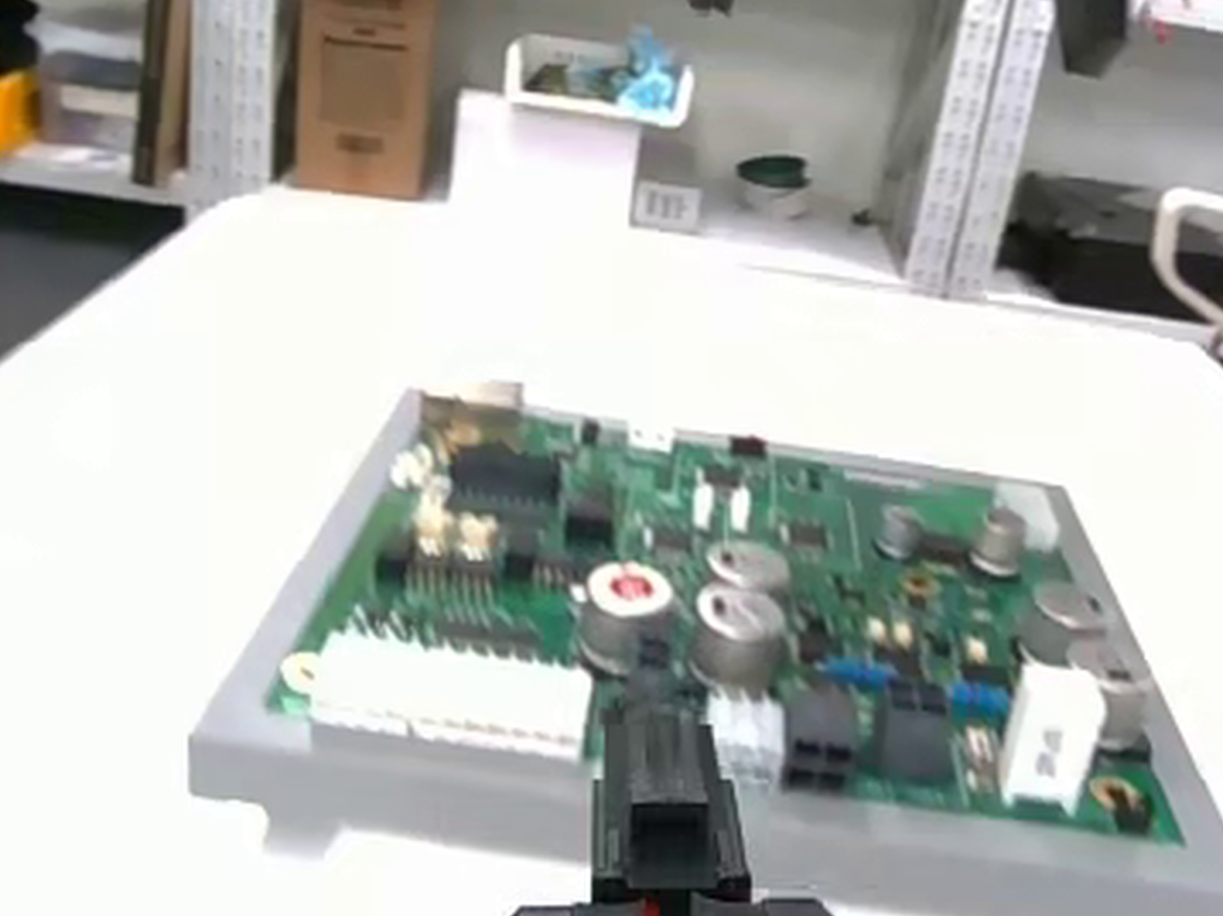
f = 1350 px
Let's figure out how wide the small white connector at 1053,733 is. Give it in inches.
0.7 inches.
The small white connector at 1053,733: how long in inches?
1.1 inches.
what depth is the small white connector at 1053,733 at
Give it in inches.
10.4 inches.
